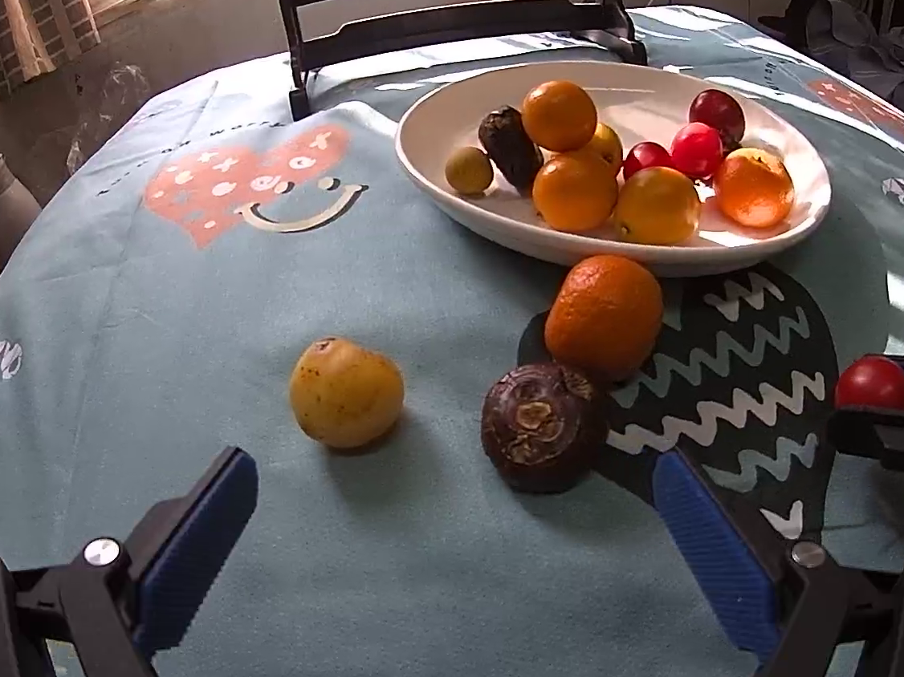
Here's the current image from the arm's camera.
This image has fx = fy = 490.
Operator: For a vector drawn from the dark wrinkled fruit at (544, 424) to the yellow fruit at (344, 388) in image coordinates, does its horizontal component point right or left?
Robot: left
Operator: Scanning the image from right to left, is the dark wrinkled fruit at (544, 424) passed before the yellow fruit at (344, 388)?
Robot: yes
Operator: Sorting the image centre and the orange fruit at (607, 312) by x descending, which comes first, the object or the centre?
Robot: the object
